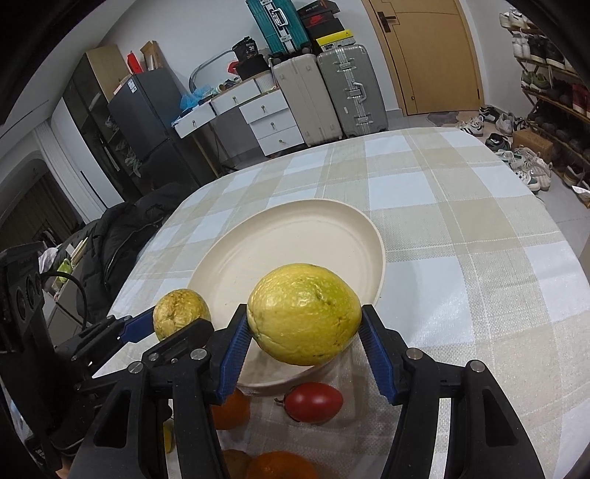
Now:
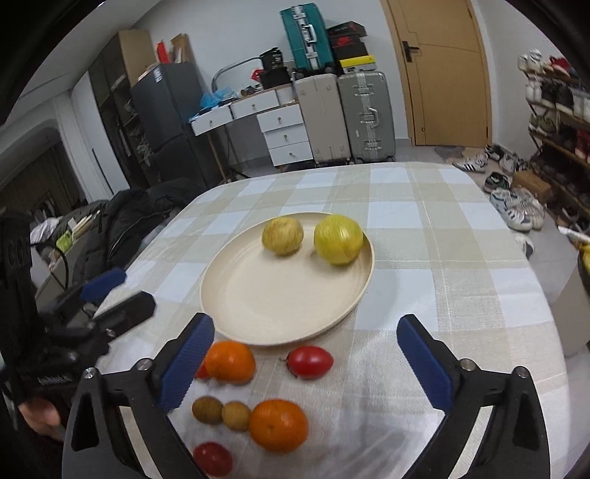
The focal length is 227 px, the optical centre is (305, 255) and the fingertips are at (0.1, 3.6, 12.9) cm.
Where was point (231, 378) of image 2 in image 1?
[224, 425]
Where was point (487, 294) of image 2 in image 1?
[526, 281]
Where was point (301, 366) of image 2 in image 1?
[303, 410]
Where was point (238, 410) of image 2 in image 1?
[235, 460]
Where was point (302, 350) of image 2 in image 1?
[303, 390]
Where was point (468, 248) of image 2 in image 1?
[494, 222]
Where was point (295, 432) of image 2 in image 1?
out of view
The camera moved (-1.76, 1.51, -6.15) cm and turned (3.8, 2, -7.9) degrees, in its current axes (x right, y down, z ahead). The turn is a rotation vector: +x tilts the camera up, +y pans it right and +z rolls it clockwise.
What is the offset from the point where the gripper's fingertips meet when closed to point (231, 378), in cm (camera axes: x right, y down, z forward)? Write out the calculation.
Match in image 1: (224, 425)
Lens distortion: too large to triangulate
Estimated depth ≈ 17.9 cm
Right of the camera ≈ -6.8 cm
Down from the camera ≈ 11.4 cm
Offset = (right, down, depth) - fingertips = (-6.8, 11.4, 17.9) - (0.1, 3.6, 12.9) = (-6.9, 7.8, 5.0) cm
Is that point where the fingertips would close? no
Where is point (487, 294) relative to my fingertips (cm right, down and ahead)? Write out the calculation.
Match in image 1: (526, 281)
Lens distortion: too large to triangulate
Estimated depth ≈ 20.0 cm
Right of the camera ≈ 21.4 cm
Down from the camera ≈ 4.6 cm
Offset = (right, down, depth) - fingertips = (21.4, 4.6, 20.0) - (0.1, 3.6, 12.9) = (21.3, 1.0, 7.1) cm
Is that point where the fingertips would close? no
